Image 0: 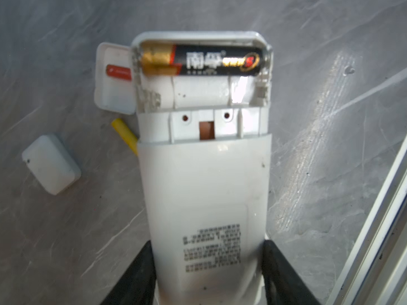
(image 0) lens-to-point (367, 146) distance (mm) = 166
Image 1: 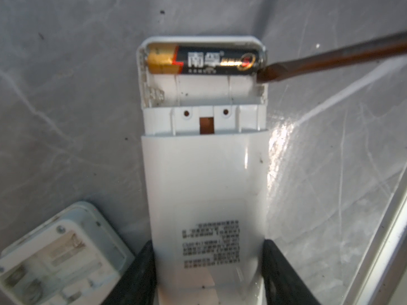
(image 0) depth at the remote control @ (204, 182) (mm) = 72
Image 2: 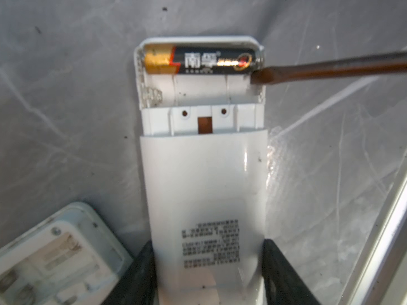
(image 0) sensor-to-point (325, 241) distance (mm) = 192
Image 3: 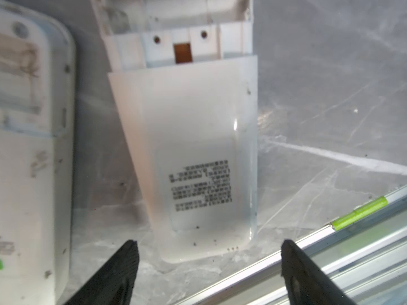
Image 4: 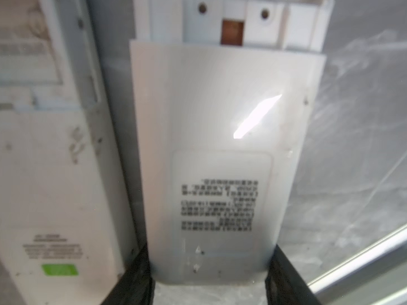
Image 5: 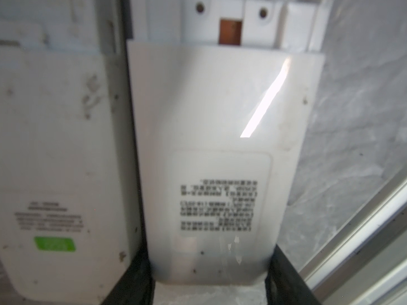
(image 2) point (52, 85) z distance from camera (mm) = 84
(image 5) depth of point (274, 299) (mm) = 84
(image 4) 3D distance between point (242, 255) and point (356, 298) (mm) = 108
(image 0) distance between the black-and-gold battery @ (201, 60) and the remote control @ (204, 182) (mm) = 42
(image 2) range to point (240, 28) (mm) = 80
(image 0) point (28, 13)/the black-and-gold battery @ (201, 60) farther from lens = point (28, 13)
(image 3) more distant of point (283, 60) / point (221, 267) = point (221, 267)
